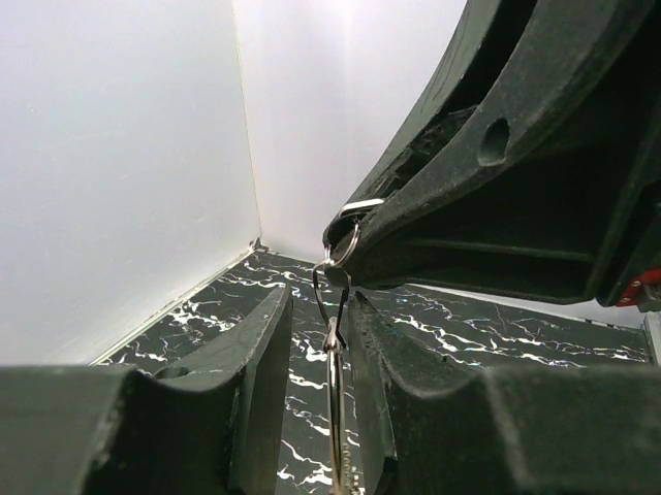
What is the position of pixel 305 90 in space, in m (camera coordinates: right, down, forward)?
(-0.032, -0.290, 0.732)

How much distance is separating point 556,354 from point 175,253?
2.117ft

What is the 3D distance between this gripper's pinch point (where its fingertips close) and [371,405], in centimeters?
6.7

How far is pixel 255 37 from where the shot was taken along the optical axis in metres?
0.738

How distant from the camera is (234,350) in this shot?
0.089 metres

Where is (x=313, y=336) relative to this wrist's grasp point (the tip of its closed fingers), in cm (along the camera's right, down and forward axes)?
(-1.3, 11.5, 47.9)

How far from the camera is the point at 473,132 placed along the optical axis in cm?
8.2

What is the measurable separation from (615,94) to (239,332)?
9.3 centimetres

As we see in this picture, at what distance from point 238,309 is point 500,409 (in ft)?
2.289

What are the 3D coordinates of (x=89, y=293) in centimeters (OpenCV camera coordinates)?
(-35.8, 6.6, 61.4)

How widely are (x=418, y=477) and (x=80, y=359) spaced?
2.241ft

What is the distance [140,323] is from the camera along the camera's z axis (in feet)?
2.244

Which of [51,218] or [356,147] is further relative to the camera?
[356,147]

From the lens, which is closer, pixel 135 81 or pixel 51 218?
pixel 51 218

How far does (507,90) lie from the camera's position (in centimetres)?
7.3

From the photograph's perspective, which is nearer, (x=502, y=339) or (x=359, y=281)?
(x=359, y=281)

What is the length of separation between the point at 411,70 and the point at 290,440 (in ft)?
1.812

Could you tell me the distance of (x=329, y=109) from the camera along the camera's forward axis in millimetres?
724

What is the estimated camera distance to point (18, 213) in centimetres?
51.6

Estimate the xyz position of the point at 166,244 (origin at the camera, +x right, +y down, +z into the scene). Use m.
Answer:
(-0.283, -0.009, 0.731)

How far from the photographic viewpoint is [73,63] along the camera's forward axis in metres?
0.537

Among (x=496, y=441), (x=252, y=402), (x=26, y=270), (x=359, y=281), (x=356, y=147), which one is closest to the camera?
(x=496, y=441)

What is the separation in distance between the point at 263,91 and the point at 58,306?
0.514 m

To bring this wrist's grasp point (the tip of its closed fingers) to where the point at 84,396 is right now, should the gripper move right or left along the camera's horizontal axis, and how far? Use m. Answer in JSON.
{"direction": "left", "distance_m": 0.018}

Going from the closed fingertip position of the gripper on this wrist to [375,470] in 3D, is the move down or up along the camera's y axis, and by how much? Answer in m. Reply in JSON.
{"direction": "down", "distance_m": 0.024}

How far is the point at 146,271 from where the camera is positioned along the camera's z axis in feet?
2.297

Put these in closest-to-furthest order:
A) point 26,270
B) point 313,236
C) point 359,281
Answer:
point 359,281
point 26,270
point 313,236
